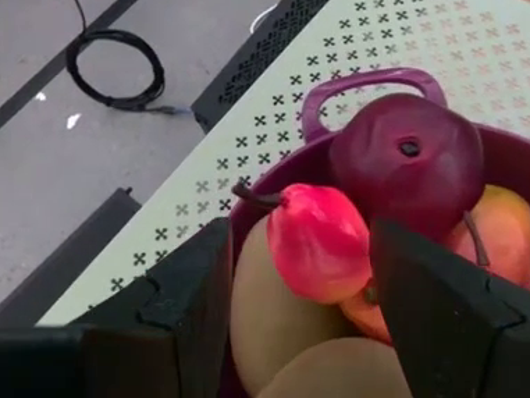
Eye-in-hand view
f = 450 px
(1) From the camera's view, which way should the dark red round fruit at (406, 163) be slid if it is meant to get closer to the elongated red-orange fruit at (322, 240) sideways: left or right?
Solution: Left.
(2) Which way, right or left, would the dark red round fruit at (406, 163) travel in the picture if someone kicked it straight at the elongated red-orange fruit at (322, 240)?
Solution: Left.
